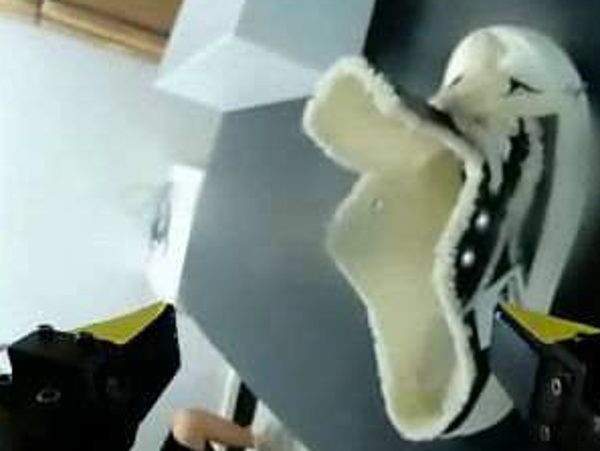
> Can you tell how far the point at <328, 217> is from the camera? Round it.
about 42 cm
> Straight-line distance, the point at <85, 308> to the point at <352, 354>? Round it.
about 141 cm
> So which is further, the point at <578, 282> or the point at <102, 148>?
the point at <102, 148>
